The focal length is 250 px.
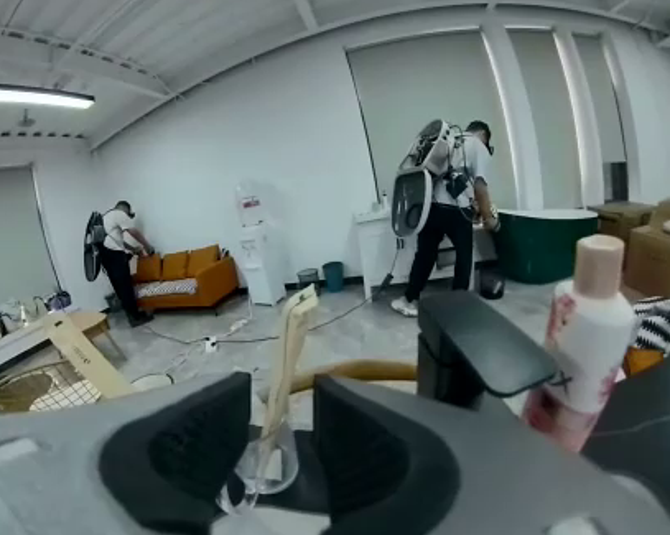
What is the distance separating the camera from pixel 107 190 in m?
2.812

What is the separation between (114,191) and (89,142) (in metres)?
1.001

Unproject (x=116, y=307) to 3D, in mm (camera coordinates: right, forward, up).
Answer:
(-3179, 2784, -647)

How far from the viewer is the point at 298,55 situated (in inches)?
83.98

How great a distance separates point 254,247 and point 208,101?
1.917 m

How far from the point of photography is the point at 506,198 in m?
2.487

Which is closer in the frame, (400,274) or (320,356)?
(320,356)

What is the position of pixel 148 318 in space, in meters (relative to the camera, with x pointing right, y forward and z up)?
(-2.234, 2.483, -0.668)

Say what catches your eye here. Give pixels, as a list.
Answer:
- glass cup (254,466)

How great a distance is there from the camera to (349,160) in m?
2.448

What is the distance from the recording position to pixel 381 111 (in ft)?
7.692

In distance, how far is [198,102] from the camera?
2.360m

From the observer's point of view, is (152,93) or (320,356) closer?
(320,356)

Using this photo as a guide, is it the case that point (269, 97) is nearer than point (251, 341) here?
No

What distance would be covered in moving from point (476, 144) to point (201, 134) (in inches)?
112.11

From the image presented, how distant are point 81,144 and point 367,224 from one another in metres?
4.466

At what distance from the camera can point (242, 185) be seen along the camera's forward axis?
2345 millimetres

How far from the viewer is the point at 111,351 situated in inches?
71.11
